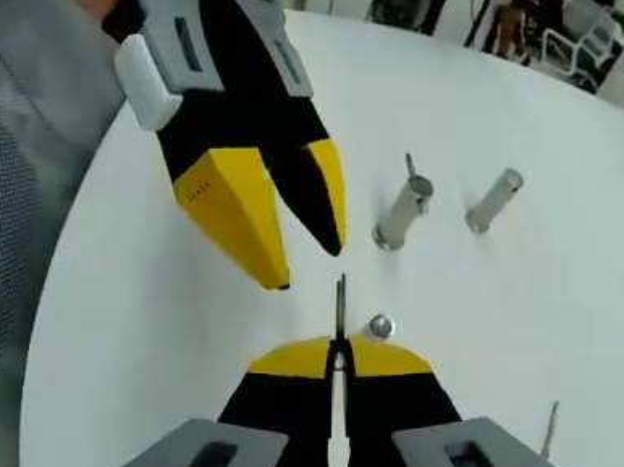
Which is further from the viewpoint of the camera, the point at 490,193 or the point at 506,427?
the point at 490,193

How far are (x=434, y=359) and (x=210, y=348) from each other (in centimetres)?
14.6

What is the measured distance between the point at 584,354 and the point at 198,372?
0.32m

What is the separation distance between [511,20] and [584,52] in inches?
63.97

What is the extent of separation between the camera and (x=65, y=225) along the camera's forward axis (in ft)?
0.70

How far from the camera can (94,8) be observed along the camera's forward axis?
11.5 centimetres

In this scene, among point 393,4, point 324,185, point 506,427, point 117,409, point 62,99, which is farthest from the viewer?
point 393,4

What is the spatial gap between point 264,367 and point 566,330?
28.7 centimetres

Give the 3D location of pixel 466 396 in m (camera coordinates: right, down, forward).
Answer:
(0.104, 0.117, 0.201)

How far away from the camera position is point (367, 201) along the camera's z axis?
278mm

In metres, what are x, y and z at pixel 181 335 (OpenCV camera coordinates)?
(-0.081, 0.065, 0.197)

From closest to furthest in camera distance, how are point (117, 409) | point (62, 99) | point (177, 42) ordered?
point (177, 42)
point (117, 409)
point (62, 99)

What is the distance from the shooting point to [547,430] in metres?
0.19

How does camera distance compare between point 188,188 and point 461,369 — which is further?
point 461,369

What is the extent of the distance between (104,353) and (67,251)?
0.270 ft

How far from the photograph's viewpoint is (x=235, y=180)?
0.318ft

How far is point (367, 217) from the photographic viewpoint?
27.0cm

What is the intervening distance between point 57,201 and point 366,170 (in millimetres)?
287

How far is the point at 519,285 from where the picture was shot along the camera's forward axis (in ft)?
0.84

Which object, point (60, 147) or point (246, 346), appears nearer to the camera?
point (246, 346)

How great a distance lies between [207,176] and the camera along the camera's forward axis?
0.10 metres

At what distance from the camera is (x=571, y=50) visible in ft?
4.93

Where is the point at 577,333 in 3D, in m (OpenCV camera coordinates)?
(0.240, 0.103, 0.236)
